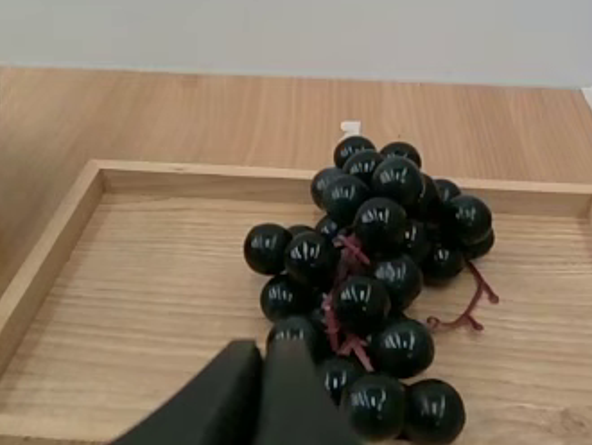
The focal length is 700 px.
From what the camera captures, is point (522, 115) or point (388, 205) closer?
point (388, 205)

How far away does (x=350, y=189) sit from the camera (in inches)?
11.16

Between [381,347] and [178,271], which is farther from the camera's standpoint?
[178,271]

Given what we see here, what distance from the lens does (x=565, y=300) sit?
296 mm

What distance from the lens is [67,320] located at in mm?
295

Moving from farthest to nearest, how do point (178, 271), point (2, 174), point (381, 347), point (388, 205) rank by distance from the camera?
point (2, 174)
point (178, 271)
point (388, 205)
point (381, 347)

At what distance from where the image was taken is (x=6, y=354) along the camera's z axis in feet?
0.897

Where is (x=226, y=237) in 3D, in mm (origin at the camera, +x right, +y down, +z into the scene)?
(-32, 7, 333)

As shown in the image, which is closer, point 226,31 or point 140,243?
point 140,243

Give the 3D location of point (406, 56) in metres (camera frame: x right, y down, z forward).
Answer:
(0.074, -0.112, 0.461)

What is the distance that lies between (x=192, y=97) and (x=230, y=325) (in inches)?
8.40

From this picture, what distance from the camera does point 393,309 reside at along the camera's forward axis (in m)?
0.260

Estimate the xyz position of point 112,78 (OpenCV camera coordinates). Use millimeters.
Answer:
(-125, -99, 481)

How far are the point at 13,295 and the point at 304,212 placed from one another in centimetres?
13.5

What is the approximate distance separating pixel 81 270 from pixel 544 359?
201 mm

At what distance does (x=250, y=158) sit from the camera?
40.0 cm

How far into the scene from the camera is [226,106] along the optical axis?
44.7cm

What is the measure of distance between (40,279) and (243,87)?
0.714ft

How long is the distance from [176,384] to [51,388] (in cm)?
4.6

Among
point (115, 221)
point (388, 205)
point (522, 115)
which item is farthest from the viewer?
point (522, 115)

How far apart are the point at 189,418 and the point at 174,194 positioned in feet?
0.915

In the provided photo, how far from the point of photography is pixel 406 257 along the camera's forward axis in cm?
26.6

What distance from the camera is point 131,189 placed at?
35.8cm
